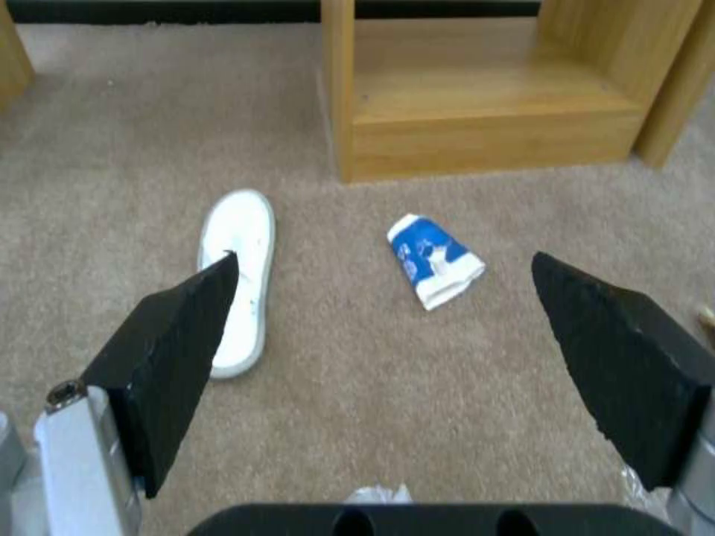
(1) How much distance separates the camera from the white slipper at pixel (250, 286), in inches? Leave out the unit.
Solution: 18.2
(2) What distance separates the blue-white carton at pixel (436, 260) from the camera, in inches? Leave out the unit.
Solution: 19.6
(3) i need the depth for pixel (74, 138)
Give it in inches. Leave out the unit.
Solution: 27.0
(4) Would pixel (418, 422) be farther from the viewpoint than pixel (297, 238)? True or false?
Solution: False
